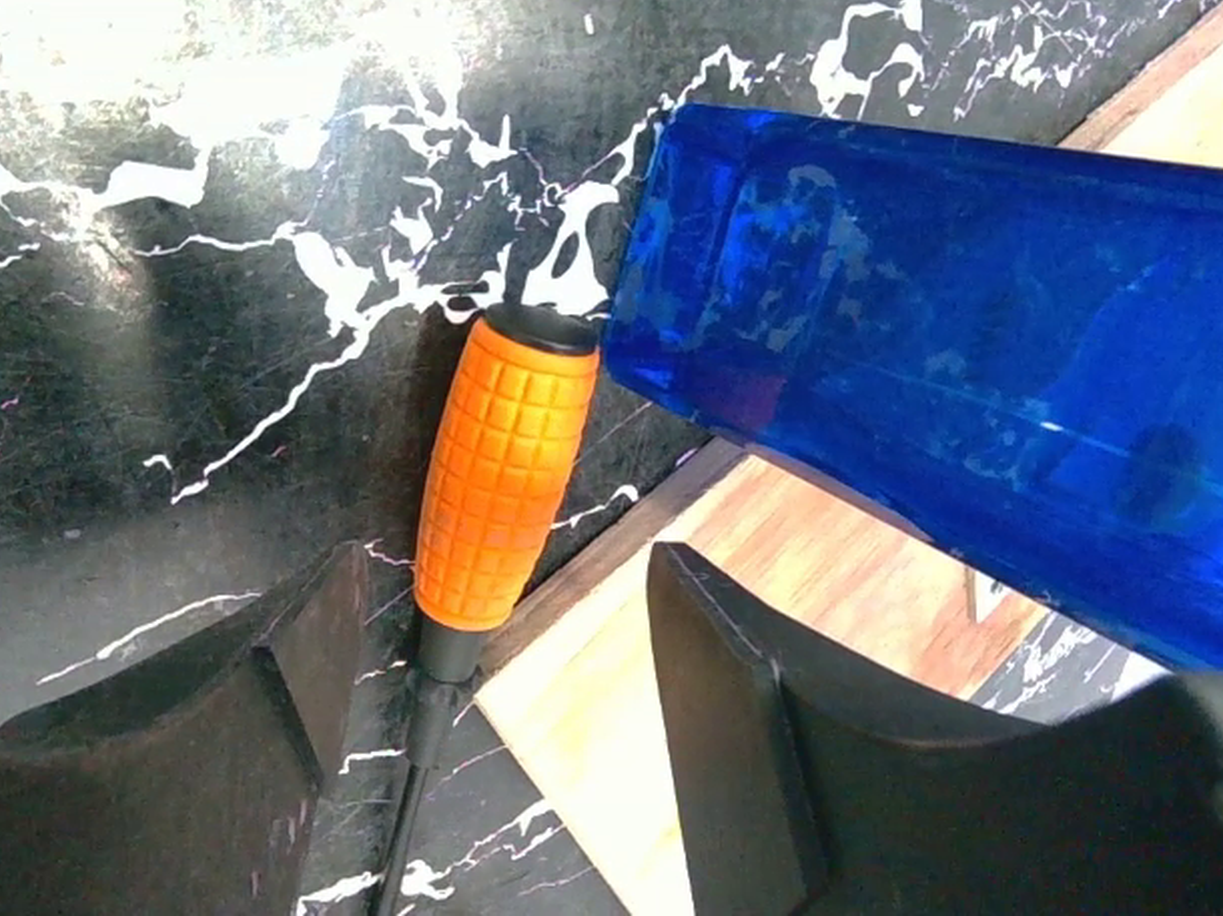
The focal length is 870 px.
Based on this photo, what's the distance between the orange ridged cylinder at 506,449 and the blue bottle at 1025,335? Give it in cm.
8.3
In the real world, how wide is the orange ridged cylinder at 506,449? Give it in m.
0.025
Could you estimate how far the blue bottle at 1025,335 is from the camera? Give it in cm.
12.0
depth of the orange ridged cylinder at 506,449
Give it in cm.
15.7
